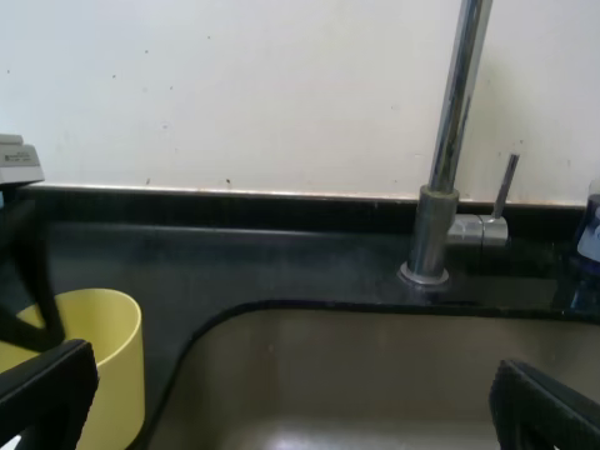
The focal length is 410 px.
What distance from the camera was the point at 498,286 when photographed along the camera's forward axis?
427 millimetres

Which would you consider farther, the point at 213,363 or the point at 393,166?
the point at 393,166

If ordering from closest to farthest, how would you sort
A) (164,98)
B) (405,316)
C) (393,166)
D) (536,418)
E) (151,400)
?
1. (536,418)
2. (151,400)
3. (405,316)
4. (164,98)
5. (393,166)

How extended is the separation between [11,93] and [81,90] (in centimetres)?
8.2

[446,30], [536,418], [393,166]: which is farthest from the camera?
[393,166]

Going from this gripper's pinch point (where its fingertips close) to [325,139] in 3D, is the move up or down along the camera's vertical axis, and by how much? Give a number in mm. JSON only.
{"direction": "up", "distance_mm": 135}

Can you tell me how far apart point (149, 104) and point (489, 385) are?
0.48 m

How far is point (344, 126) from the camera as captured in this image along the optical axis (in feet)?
1.55

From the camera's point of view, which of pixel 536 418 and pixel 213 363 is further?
pixel 213 363

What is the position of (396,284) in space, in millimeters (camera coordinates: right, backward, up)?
(100, -422, -61)

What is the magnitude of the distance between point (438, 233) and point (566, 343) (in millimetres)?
168

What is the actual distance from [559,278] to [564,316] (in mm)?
67

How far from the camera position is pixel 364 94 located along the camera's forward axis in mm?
458

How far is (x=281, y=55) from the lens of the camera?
441mm

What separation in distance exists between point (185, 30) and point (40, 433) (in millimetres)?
435

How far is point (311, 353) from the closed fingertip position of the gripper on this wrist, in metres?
0.33

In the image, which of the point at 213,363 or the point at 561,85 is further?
the point at 561,85

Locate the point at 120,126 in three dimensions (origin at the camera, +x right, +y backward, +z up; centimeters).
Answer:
(-20.9, -47.2, 11.4)

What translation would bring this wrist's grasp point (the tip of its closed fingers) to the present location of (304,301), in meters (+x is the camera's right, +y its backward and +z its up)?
(0.005, -0.297, -0.038)

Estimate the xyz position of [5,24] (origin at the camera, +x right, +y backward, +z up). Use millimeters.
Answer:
(-312, -428, 213)

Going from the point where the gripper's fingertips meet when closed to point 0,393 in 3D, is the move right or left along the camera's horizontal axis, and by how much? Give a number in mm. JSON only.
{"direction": "left", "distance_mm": 50}

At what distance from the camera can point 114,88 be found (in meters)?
0.45

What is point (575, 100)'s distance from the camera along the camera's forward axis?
1.518 ft

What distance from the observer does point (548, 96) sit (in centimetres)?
46.1

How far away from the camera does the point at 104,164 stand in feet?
1.61

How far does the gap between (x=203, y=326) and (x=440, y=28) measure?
15.05 inches

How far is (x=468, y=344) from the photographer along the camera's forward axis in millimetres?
406
